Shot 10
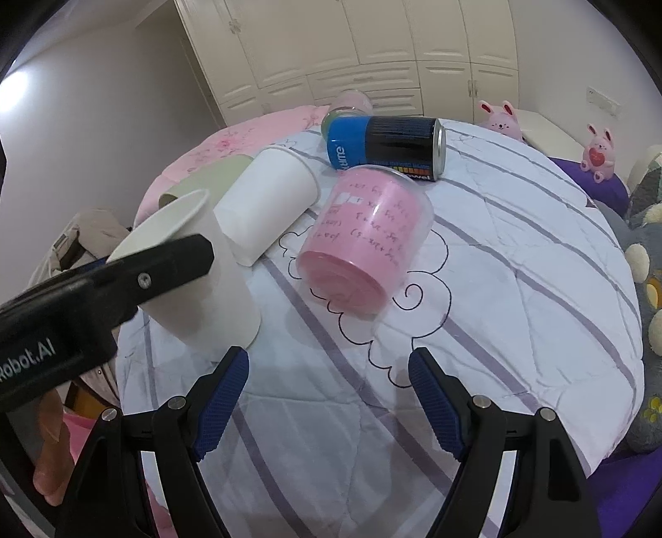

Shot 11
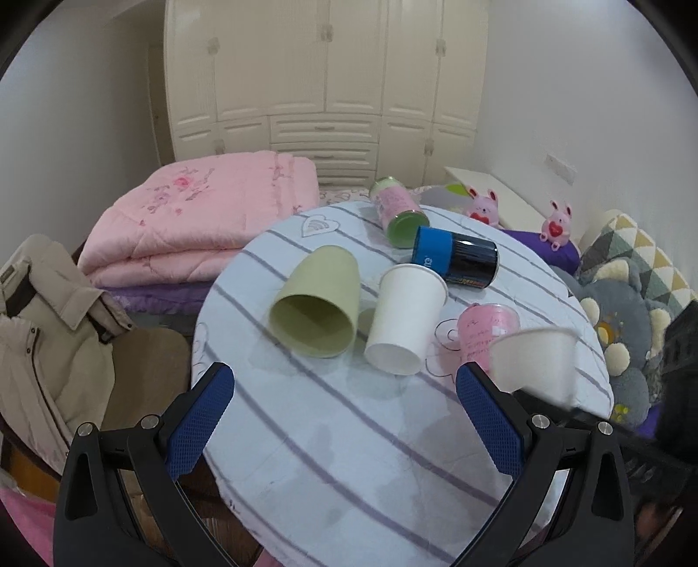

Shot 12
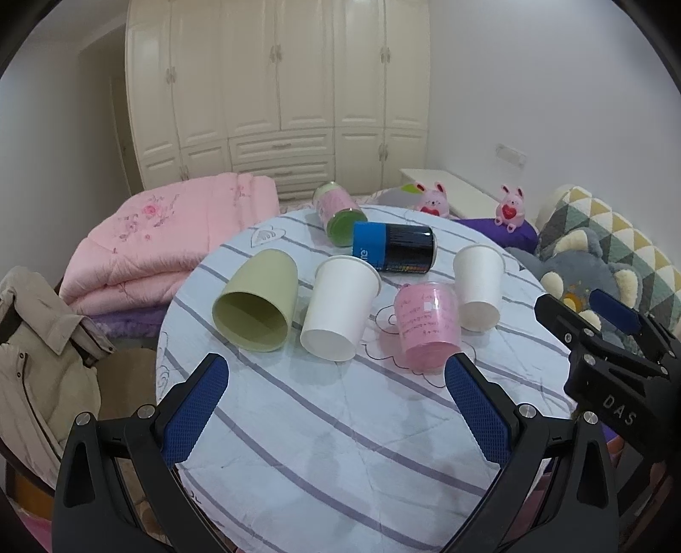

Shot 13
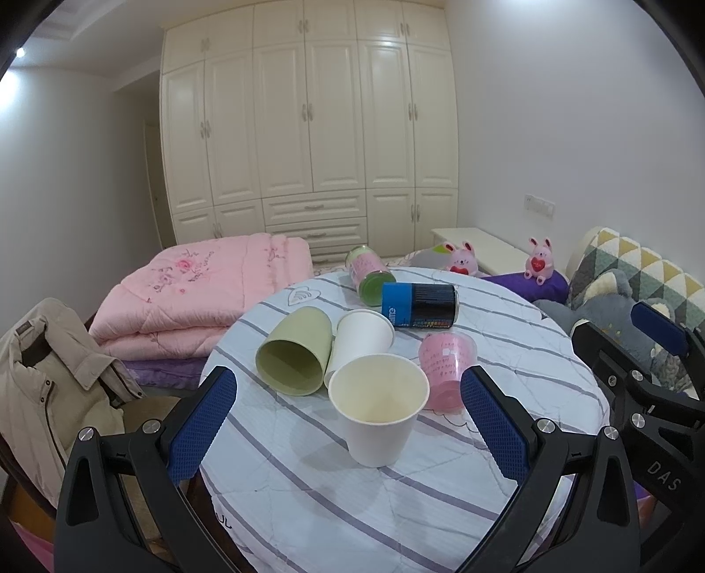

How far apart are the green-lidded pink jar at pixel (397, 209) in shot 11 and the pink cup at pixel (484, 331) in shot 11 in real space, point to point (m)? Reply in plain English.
The segment joining the green-lidded pink jar at pixel (397, 209) in shot 11 and the pink cup at pixel (484, 331) in shot 11 has a length of 0.212 metres.
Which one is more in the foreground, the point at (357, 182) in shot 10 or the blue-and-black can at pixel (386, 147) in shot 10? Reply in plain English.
In the depth comparison of the point at (357, 182) in shot 10 and the blue-and-black can at pixel (386, 147) in shot 10, the closer one is the point at (357, 182) in shot 10.
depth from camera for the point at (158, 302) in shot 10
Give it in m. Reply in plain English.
Judging by eye, the point at (158, 302) in shot 10 is 0.094 metres from the camera.
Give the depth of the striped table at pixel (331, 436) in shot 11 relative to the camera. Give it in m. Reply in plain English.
Measured from the camera, the striped table at pixel (331, 436) in shot 11 is 0.189 metres away.
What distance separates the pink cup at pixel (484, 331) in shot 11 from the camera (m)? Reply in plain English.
The depth of the pink cup at pixel (484, 331) in shot 11 is 0.211 metres.
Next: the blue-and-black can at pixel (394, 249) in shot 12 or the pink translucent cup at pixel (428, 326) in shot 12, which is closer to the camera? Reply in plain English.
Depth-wise, of the blue-and-black can at pixel (394, 249) in shot 12 and the pink translucent cup at pixel (428, 326) in shot 12, the nearer is the pink translucent cup.
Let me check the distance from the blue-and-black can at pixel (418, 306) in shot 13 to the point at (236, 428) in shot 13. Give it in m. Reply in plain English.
The 3D distance between the blue-and-black can at pixel (418, 306) in shot 13 and the point at (236, 428) in shot 13 comes to 0.274 metres.
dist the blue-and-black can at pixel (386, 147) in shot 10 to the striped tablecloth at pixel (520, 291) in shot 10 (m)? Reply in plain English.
Measured in 3D, the distance from the blue-and-black can at pixel (386, 147) in shot 10 to the striped tablecloth at pixel (520, 291) in shot 10 is 0.162 metres.
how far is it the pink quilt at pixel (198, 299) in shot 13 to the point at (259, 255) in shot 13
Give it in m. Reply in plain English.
The distance from the pink quilt at pixel (198, 299) in shot 13 to the point at (259, 255) in shot 13 is 0.477 metres.
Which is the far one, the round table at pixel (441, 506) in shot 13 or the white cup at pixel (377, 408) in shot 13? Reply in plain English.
Checking the round table at pixel (441, 506) in shot 13 against the white cup at pixel (377, 408) in shot 13, the farther from the camera turns out to be the white cup.
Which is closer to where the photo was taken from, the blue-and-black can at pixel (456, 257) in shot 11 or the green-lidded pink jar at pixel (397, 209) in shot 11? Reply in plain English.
Between the blue-and-black can at pixel (456, 257) in shot 11 and the green-lidded pink jar at pixel (397, 209) in shot 11, the one that comes first in depth is the blue-and-black can.
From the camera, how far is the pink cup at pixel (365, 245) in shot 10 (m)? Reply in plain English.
From where the picture was taken, the pink cup at pixel (365, 245) in shot 10 is about 0.119 metres away.
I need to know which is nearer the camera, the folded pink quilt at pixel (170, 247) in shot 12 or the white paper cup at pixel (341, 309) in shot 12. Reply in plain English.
Of the two, the folded pink quilt at pixel (170, 247) in shot 12 and the white paper cup at pixel (341, 309) in shot 12, the one nearest the camera is the white paper cup.
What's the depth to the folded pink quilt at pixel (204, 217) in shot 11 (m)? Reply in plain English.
Seen from the camera, the folded pink quilt at pixel (204, 217) in shot 11 lies at a depth of 0.748 metres.
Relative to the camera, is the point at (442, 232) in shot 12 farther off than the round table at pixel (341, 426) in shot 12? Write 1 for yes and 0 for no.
1
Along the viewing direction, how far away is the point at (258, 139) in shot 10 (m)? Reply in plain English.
Looking through the camera, the point at (258, 139) in shot 10 is about 1.001 metres away.
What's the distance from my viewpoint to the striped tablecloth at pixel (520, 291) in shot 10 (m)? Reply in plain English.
The camera is separated from the striped tablecloth at pixel (520, 291) in shot 10 by 0.130 metres.
